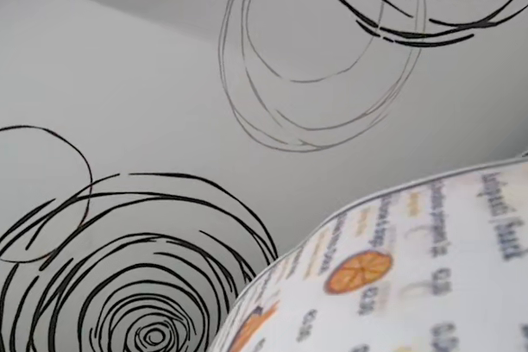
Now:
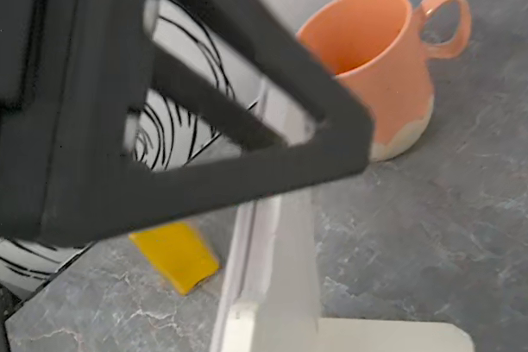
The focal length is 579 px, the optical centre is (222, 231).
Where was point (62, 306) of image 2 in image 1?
out of view
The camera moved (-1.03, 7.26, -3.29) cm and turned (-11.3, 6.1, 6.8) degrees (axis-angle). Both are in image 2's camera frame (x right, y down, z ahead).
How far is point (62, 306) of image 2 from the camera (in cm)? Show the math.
In image 1: out of view, so can't triangulate
Estimated depth ≈ 54.3 cm
